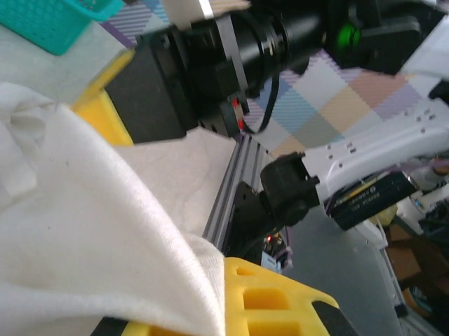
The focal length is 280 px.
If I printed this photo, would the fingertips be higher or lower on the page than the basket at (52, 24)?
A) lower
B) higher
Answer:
A) lower
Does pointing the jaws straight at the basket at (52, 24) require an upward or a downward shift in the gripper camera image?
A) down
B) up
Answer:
B) up
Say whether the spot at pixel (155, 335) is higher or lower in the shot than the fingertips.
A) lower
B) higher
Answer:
A) lower
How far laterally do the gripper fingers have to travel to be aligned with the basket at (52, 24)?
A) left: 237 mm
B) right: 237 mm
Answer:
A) left: 237 mm
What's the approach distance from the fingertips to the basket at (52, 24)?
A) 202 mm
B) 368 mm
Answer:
B) 368 mm
